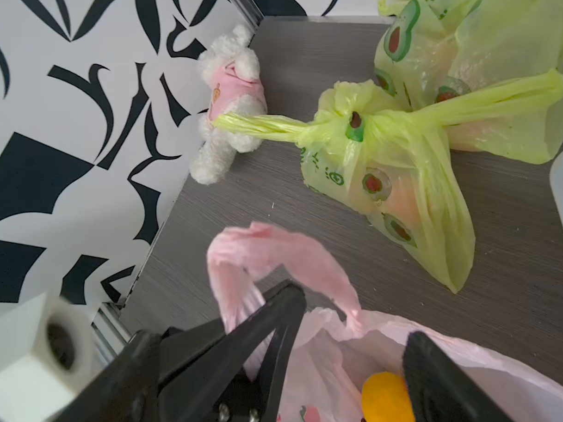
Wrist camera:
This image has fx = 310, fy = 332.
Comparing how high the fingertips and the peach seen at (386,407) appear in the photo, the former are higher.
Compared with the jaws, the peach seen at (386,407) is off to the right.
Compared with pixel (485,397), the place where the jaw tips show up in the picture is higher.
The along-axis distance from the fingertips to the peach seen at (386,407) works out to 11.9 centimeters.
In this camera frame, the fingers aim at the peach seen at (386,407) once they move down.
